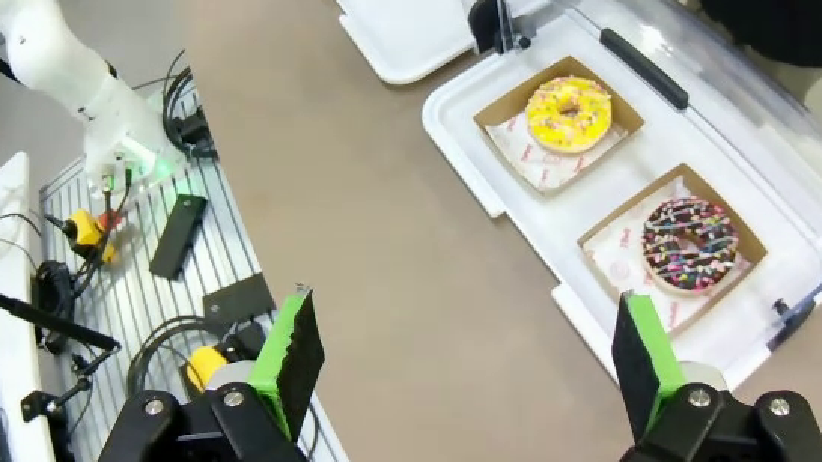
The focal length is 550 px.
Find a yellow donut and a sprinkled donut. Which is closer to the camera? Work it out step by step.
Yellow donut: at (569, 110), depth ≈ 58.6 cm
Sprinkled donut: at (690, 240), depth ≈ 46.9 cm
Compare the depths: 46.9 < 58.6
Closer: sprinkled donut
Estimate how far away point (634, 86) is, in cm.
61.1
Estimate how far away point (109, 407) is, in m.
0.699
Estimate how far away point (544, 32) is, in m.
0.660
